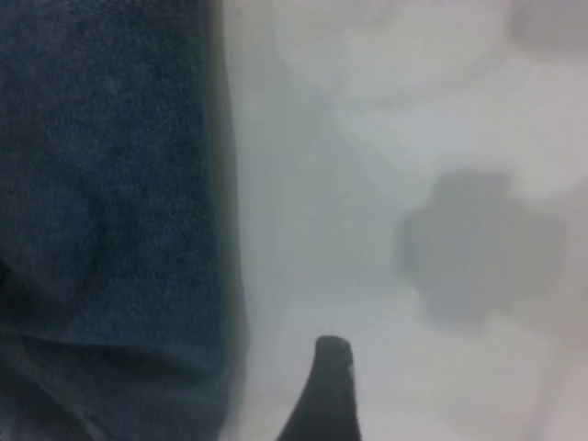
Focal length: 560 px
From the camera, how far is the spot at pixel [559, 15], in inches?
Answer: About 7.2 inches
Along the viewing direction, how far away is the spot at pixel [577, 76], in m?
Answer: About 0.186 metres
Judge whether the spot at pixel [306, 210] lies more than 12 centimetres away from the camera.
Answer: Yes
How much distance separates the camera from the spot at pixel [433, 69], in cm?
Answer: About 19.9 centimetres
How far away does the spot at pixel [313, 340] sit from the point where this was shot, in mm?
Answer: About 242 millimetres
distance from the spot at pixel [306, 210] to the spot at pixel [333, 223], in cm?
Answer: About 1.2 centimetres
